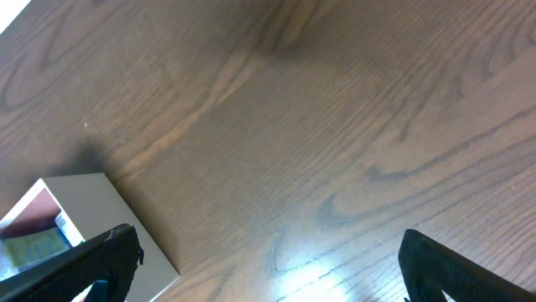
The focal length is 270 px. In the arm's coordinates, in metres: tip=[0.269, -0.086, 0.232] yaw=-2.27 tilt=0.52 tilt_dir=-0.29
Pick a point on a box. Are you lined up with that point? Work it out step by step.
Box: at (79, 196)
Going straight down, the gripper lands at: (311, 187)
Offset right in the picture: about -0.277 m
Offset up in the picture: about -0.012 m
Picture right, in the arm's axes = (cos(yaw), sin(yaw)) = (cos(-2.27), sin(-2.27)) = (-0.644, -0.765)
Picture up, in the arm's axes = (-sin(yaw), cos(yaw)) = (0.765, -0.644)
Move = offset right * picture right + offset up * picture up = -0.277 * (-0.644, -0.765) + (-0.012) * (0.765, -0.644) = (0.169, 0.220) m
Goal = tip + move = (0.269, -0.086) + (0.169, 0.220) = (0.438, 0.134) m
Length of the move = sqrt(0.169^2 + 0.220^2) = 0.277 m
Lined up (within 0.02 m)? 0.277 >= 0.02, so no
